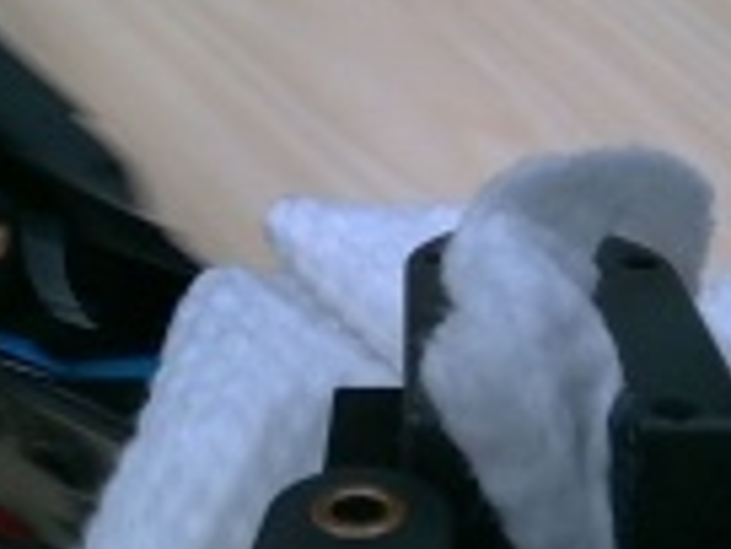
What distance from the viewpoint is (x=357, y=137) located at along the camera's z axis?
0.771 feet

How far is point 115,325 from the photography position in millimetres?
143

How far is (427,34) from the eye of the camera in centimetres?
25.5

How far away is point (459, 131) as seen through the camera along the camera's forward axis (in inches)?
9.29

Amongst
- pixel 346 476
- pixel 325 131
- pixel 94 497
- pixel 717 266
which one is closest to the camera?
pixel 346 476

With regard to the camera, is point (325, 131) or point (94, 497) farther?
point (325, 131)

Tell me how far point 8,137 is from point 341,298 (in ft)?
0.246

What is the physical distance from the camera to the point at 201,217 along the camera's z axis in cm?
22.1

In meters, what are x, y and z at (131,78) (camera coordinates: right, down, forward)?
(-0.048, -0.041, 0.245)

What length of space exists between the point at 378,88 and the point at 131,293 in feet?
0.359

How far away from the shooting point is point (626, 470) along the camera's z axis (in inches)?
2.91

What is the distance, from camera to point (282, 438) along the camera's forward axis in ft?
0.290

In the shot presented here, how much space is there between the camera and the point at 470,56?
0.250 metres

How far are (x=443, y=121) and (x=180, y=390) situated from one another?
0.155 metres

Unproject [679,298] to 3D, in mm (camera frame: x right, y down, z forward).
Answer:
(24, 2, 87)

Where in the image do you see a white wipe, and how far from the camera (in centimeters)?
(540, 374), 7.8 centimeters

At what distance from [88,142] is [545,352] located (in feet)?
0.306

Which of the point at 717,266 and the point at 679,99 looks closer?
the point at 717,266
